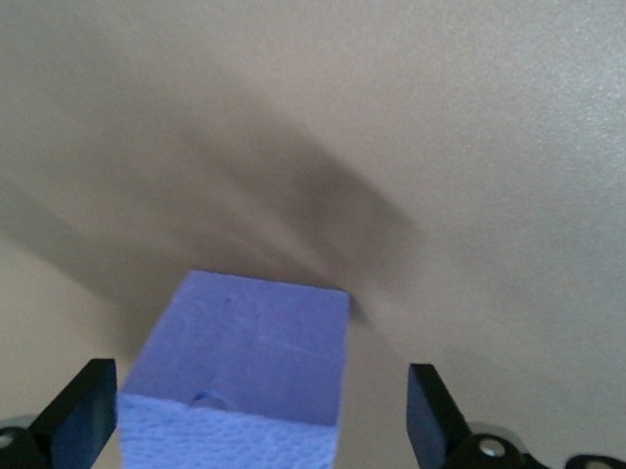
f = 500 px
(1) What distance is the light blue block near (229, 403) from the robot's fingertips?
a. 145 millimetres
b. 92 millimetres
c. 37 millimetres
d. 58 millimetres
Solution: c
